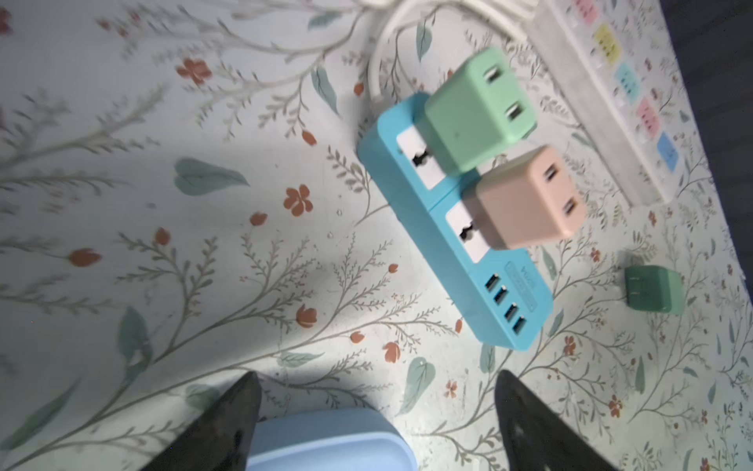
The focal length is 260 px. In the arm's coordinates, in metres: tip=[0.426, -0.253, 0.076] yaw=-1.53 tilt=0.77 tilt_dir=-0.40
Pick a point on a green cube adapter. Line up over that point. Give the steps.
Green cube adapter: at (477, 116)
Going straight down, the gripper lands at: (334, 356)
Gap right in the image: about 0.043 m
Gap up in the image: about 0.103 m
Image right, in the arm's axes = (cos(yaw), sin(yaw)) = (cos(-1.53), sin(-1.53)) = (0.041, -0.999)
Image up, in the arm's axes = (-sin(yaw), cos(yaw)) = (0.999, 0.041)
Move = gap right * image right + gap up * image up = 0.043 * (0.041, -0.999) + 0.103 * (0.999, 0.041) = (0.105, -0.039) m
New position = tip + move = (0.426, -0.253) + (0.105, -0.039) = (0.531, -0.292) m
Length of the move = sqrt(0.105^2 + (-0.039)^2) = 0.112 m
Already lined up (within 0.02 m)? 0.112 >= 0.02, so no
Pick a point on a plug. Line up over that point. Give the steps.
Plug: at (524, 201)
Going straight down, the gripper lands at: (334, 356)
Gap right in the image: about 0.073 m
Gap up in the image: about 0.071 m
Image right, in the arm's axes = (cos(yaw), sin(yaw)) = (cos(-1.53), sin(-1.53)) = (0.041, -0.999)
Image up, in the arm's axes = (-sin(yaw), cos(yaw)) = (0.999, 0.041)
Move = gap right * image right + gap up * image up = 0.073 * (0.041, -0.999) + 0.071 * (0.999, 0.041) = (0.074, -0.070) m
New position = tip + move = (0.426, -0.253) + (0.074, -0.070) = (0.500, -0.323) m
Length of the move = sqrt(0.074^2 + (-0.070)^2) = 0.102 m
Already lined up (within 0.02 m)? 0.102 >= 0.02, so no
